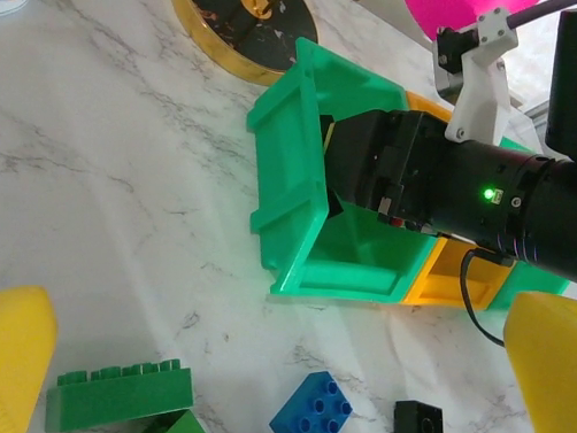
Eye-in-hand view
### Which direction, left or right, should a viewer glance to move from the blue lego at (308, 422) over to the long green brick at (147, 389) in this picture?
left

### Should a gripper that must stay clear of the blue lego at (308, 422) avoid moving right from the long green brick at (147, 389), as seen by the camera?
yes

